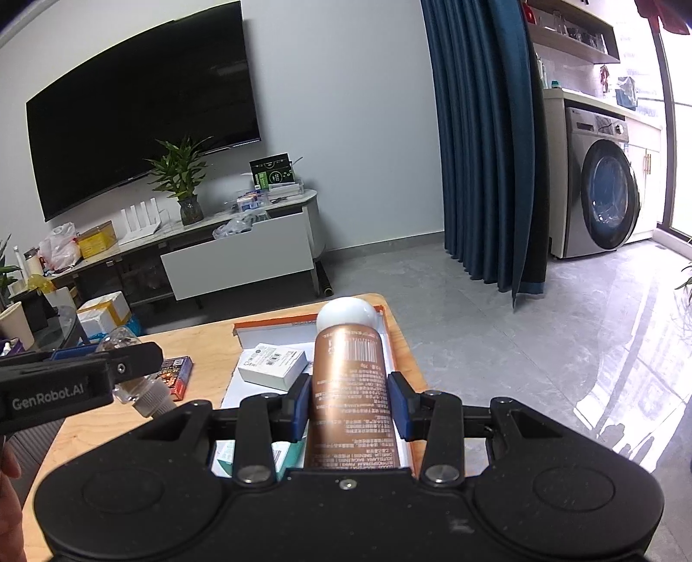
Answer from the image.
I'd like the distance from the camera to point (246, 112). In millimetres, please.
It's roughly 1273 millimetres from the lens.
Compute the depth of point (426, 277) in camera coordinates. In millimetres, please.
Estimated at 1501 millimetres.
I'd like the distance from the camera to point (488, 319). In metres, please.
The depth is 1.128 metres.
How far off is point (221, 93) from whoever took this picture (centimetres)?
Maybe 119.9 centimetres.
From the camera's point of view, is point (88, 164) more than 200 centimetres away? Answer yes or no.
no
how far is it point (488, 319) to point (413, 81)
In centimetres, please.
My estimate is 125.4 centimetres.
